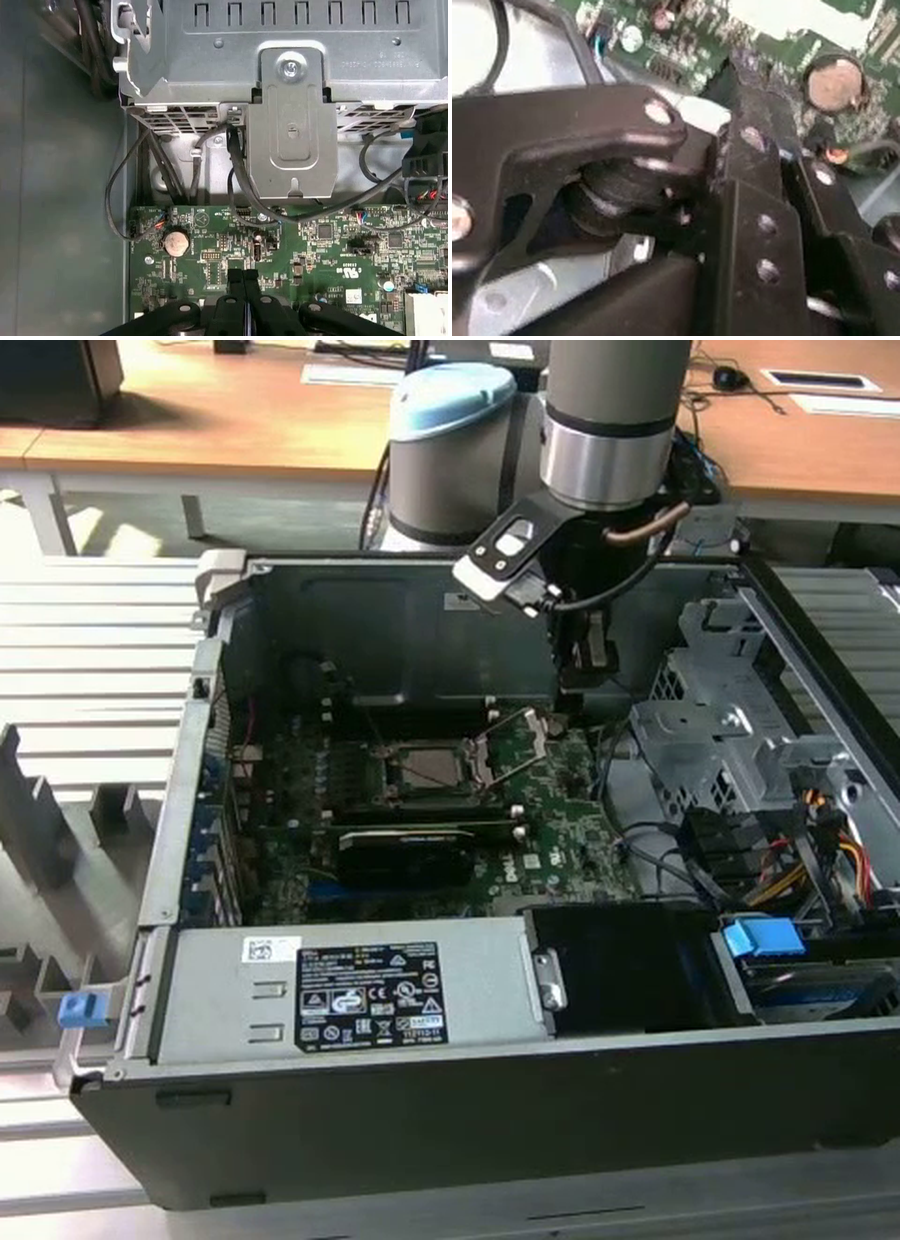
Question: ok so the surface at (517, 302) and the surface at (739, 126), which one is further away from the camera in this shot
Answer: The surface at (517, 302).

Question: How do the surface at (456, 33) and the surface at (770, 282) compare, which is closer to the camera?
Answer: The surface at (770, 282).

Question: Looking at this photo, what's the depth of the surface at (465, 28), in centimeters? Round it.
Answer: Roughly 24 centimeters.

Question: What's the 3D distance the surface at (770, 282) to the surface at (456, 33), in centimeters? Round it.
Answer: Roughly 20 centimeters.

